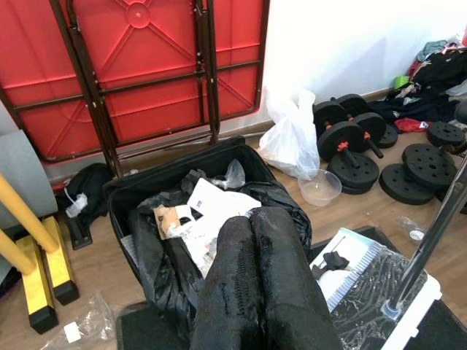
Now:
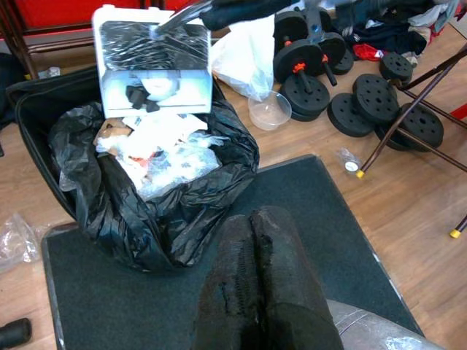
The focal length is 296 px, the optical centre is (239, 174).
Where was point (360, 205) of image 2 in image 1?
[437, 278]
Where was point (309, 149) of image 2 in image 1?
[367, 220]
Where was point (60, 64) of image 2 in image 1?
[138, 167]
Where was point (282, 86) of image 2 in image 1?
[329, 164]
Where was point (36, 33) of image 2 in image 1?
[125, 145]
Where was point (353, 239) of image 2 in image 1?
[437, 318]
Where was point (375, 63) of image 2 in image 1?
[421, 133]
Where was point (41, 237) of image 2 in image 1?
[116, 315]
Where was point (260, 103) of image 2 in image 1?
[309, 181]
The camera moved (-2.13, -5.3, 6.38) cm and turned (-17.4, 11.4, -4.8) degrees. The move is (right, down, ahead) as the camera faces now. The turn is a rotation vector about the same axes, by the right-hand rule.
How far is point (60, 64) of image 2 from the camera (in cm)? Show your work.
Match in image 1: (138, 167)
Lens distortion: small
Without the rotation = (138, 167) rotated by (17.4, -11.4, 4.8) degrees = (62, 55)
Parallax in y = 55 - 64 = -9 px, too small to triangulate
Depth ≈ 97.9 cm
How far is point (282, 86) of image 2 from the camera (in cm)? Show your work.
Match in image 1: (329, 164)
Lens distortion: small
Without the rotation = (329, 164) rotated by (17.4, -11.4, 4.8) degrees = (275, 78)
Parallax in y = 78 - 86 = -8 px, too small to triangulate
Depth ≈ 117.5 cm
